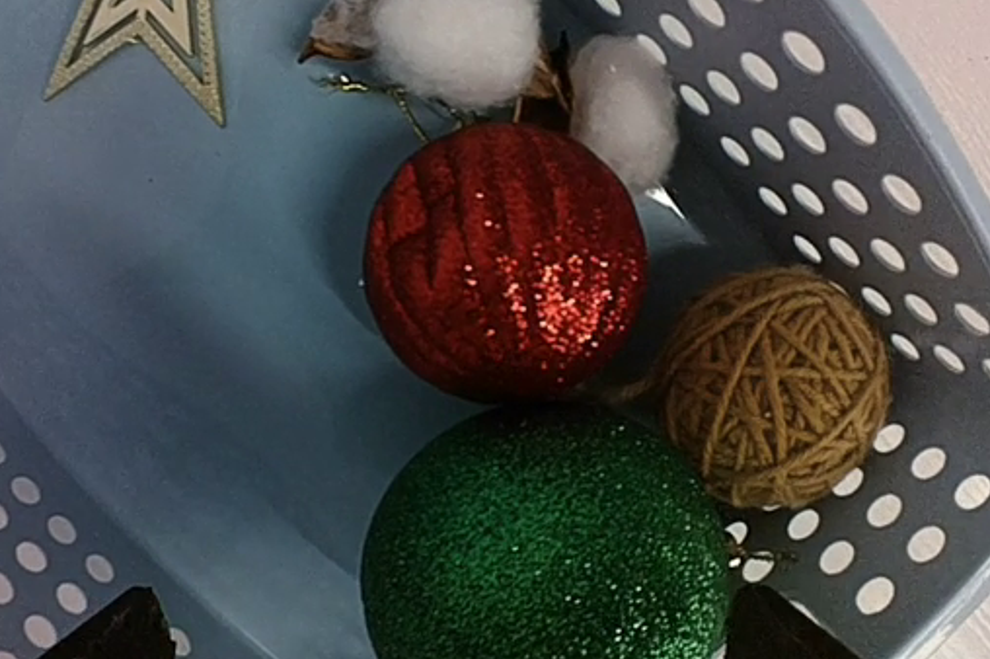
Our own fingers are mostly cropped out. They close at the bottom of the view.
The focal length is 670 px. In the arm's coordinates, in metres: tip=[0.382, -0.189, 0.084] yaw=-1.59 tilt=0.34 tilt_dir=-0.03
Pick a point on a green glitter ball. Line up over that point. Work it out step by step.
Green glitter ball: at (544, 578)
Where the gripper would land: (451, 596)
Gap right in the picture ≈ 0.015 m
Gap up in the picture ≈ 0.005 m
Picture right, in the arm's axes = (cos(yaw), sin(yaw)) = (cos(-1.59), sin(-1.59)) = (-0.019, -1.000)
Picture up, in the arm's axes = (-sin(yaw), cos(yaw)) = (1.000, -0.019)
Move = gap right · picture right + gap up · picture up = 0.015 · (-0.019, -1.000) + 0.005 · (1.000, -0.019) = (0.005, -0.015) m
New position = tip + move = (0.382, -0.189) + (0.005, -0.015) = (0.387, -0.204) m
Length of the move = √(0.005² + (-0.015)²) = 0.016 m
Lined up before moving (within 0.02 m)? 0.016 < 0.02, so yes
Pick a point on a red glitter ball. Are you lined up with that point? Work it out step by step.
Red glitter ball: at (507, 260)
Where the gripper would land: (451, 596)
Gap right in the picture ≈ 0.009 m
Gap up in the picture ≈ 0.056 m
Picture right, in the arm's axes = (cos(yaw), sin(yaw)) = (cos(-1.59), sin(-1.59)) = (-0.019, -1.000)
Picture up, in the arm's axes = (-sin(yaw), cos(yaw)) = (1.000, -0.019)
Move = gap right · picture right + gap up · picture up = 0.009 · (-0.019, -1.000) + 0.056 · (1.000, -0.019) = (0.056, -0.010) m
New position = tip + move = (0.382, -0.189) + (0.056, -0.010) = (0.438, -0.199) m
Length of the move = √(0.056² + (-0.010)²) = 0.057 m
Lined up (within 0.02 m)? 0.057 ≥ 0.02, so no
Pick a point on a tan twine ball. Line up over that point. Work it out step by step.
Tan twine ball: at (776, 385)
Where the gripper would land: (451, 596)
Gap right in the picture ≈ 0.063 m
Gap up in the picture ≈ 0.032 m
Picture right, in the arm's axes = (cos(yaw), sin(yaw)) = (cos(-1.59), sin(-1.59)) = (-0.019, -1.000)
Picture up, in the arm's axes = (-sin(yaw), cos(yaw)) = (1.000, -0.019)
Move = gap right · picture right + gap up · picture up = 0.063 · (-0.019, -1.000) + 0.032 · (1.000, -0.019) = (0.031, -0.064) m
New position = tip + move = (0.382, -0.189) + (0.031, -0.064) = (0.413, -0.253) m
Length of the move = √(0.031² + (-0.064)²) = 0.071 m
Lined up before moving (within 0.02 m)? 0.071 ≥ 0.02, so no
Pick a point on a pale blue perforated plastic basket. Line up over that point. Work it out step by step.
Pale blue perforated plastic basket: at (831, 102)
Where the gripper would land: (451, 596)
Gap right in the picture ≈ 0.062 m
Gap up in the picture ≈ 0.084 m
Picture right, in the arm's axes = (cos(yaw), sin(yaw)) = (cos(-1.59), sin(-1.59)) = (-0.019, -1.000)
Picture up, in the arm's axes = (-sin(yaw), cos(yaw)) = (1.000, -0.019)
Move = gap right · picture right + gap up · picture up = 0.062 · (-0.019, -1.000) + 0.084 · (1.000, -0.019) = (0.083, -0.064) m
New position = tip + move = (0.382, -0.189) + (0.083, -0.064) = (0.465, -0.253) m
Length of the move = √(0.083² + (-0.064)²) = 0.105 m
Lined up before moving (within 0.02 m)? 0.105 ≥ 0.02, so no
